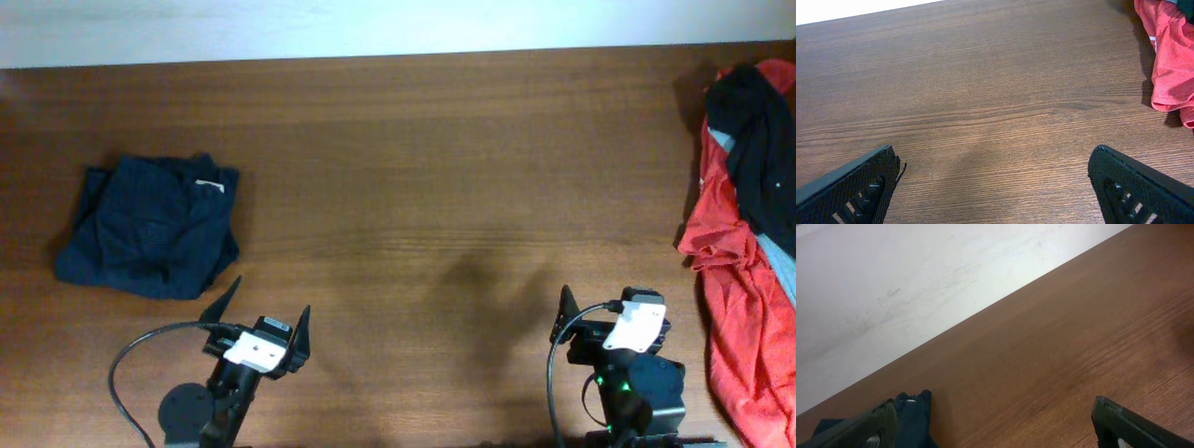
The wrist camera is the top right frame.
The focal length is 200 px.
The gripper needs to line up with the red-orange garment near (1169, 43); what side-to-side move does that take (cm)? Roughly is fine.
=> 26 cm right.
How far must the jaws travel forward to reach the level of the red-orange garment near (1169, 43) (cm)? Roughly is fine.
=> 24 cm.
